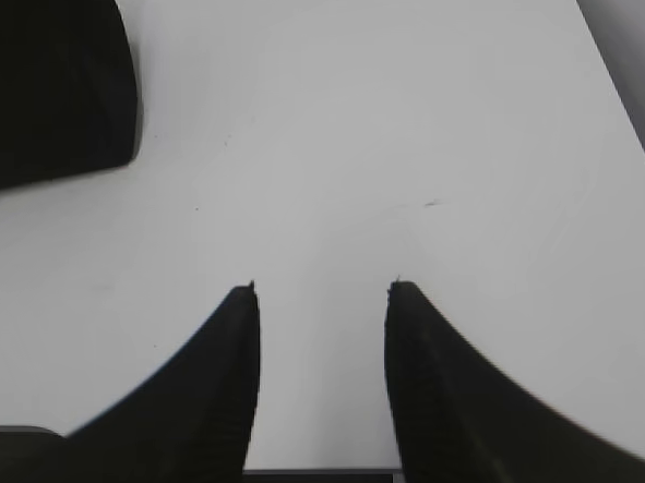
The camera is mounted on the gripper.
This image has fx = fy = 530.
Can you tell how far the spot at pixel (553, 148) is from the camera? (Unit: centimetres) about 41.6 cm
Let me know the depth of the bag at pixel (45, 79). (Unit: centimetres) about 34.5 cm
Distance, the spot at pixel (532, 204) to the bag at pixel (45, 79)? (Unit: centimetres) about 34.3 cm
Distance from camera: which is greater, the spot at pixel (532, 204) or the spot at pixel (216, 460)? the spot at pixel (532, 204)
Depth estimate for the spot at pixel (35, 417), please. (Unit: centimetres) about 32.7 cm
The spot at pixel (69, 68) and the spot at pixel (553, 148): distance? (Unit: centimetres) about 35.3 cm
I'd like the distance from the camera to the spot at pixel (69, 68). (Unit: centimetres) about 34.5 cm
